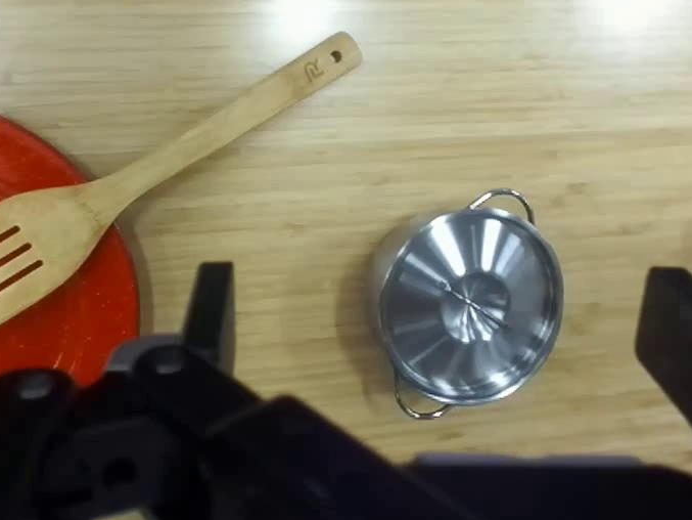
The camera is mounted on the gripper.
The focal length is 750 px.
(1) From this photo, how wide is the lidded steel pot? Measure in cm. No need to be exact.
Solution: 12cm.
(2) Find the distance between the lidded steel pot and the camera. Measure in cm. No need to be exact.
Solution: 45cm.
